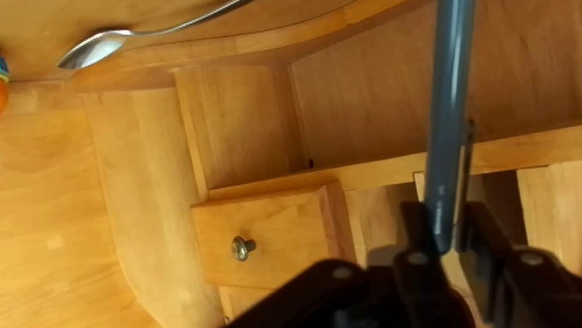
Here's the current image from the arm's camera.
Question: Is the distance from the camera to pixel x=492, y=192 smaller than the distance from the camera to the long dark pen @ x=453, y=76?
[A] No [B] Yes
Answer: A

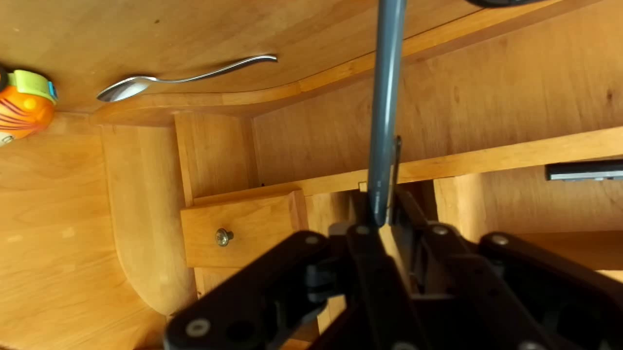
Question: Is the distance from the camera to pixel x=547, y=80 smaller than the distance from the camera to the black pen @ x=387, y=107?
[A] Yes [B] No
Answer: B

